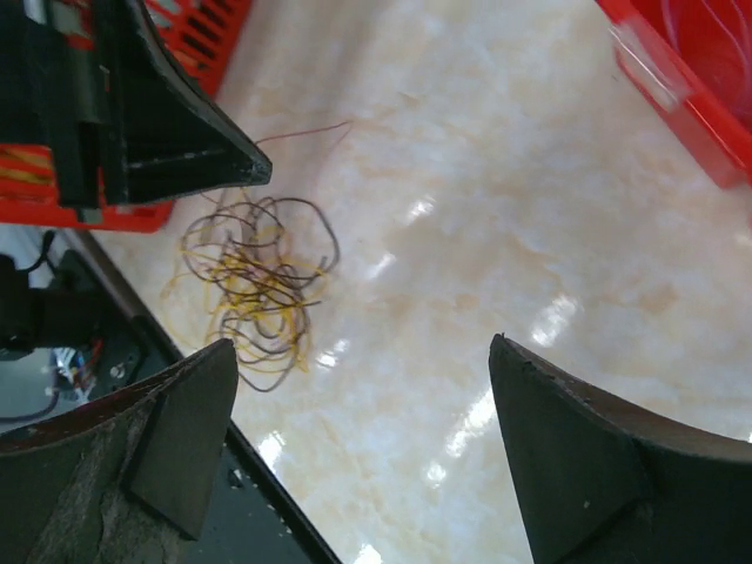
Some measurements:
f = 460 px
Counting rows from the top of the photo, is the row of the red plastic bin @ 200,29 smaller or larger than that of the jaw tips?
smaller
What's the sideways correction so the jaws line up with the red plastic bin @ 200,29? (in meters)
left by 0.154 m
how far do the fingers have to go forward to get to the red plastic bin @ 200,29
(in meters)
~0.362 m
